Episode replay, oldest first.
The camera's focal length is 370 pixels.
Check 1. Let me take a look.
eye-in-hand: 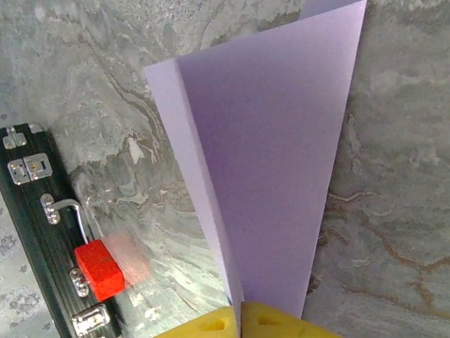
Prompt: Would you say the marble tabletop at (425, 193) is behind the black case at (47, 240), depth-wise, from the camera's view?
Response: no

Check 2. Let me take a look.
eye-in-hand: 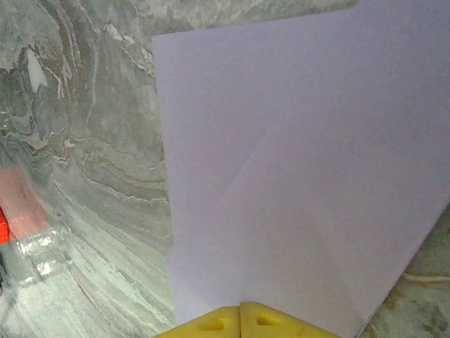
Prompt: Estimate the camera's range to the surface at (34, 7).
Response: The depth is 0.147 metres.

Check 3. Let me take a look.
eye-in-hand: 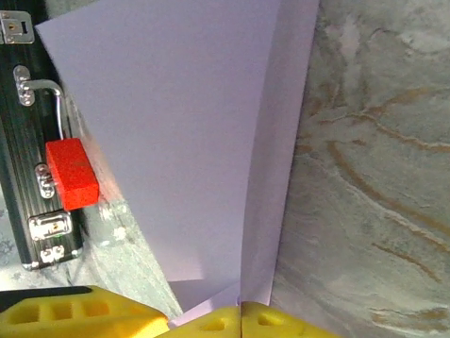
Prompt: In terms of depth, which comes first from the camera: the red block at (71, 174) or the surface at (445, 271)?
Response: The closer one is the surface at (445, 271).

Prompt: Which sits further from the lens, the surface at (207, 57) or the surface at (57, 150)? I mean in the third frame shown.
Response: I think the surface at (57, 150).

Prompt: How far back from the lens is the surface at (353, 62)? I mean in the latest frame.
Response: About 0.090 metres from the camera.

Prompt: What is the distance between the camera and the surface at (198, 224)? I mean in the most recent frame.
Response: 0.121 metres from the camera.

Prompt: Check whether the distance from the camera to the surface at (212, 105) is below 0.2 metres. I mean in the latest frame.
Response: yes

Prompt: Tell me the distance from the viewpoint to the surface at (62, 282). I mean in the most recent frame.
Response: Looks like 0.689 metres.

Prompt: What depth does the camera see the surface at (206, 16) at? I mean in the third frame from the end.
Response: It's roughly 0.142 metres from the lens.

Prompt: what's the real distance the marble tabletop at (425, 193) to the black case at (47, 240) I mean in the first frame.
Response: Just about 0.431 metres.

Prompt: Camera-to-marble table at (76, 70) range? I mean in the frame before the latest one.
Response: The marble table at (76, 70) sits about 0.133 metres away.

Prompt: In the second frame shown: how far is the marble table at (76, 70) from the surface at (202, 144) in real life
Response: Approximately 0.071 metres.

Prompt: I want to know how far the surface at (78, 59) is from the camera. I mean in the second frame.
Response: Somewhere near 0.129 metres.

